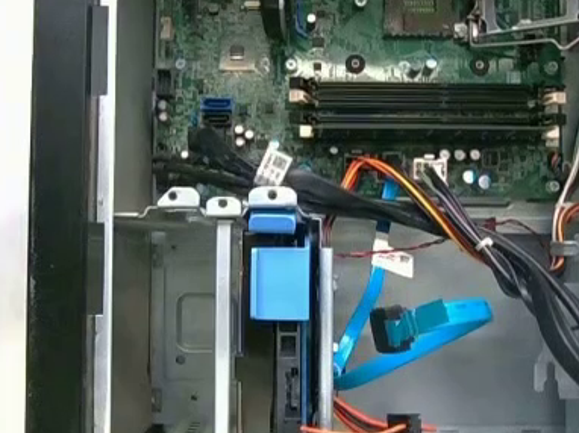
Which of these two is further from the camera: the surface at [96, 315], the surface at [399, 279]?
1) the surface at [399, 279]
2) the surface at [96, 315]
1) the surface at [399, 279]
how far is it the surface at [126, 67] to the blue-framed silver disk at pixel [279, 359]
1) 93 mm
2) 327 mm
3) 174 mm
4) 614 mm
3) 174 mm
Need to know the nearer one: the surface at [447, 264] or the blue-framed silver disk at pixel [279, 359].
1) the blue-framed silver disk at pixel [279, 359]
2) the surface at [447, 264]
1) the blue-framed silver disk at pixel [279, 359]
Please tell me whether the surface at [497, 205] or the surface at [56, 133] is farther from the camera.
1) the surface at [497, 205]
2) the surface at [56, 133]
1) the surface at [497, 205]
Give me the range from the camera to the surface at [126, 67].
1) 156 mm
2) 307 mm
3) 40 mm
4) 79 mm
2) 307 mm
